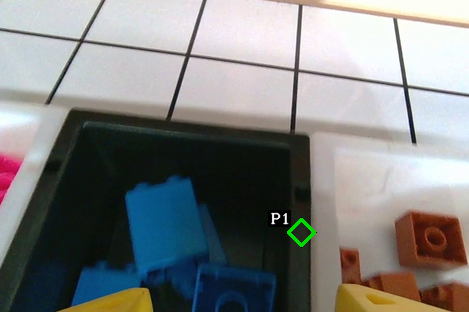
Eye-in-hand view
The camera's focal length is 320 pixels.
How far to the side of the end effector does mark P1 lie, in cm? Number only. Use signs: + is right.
2.6

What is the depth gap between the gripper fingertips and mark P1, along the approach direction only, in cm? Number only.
4.3

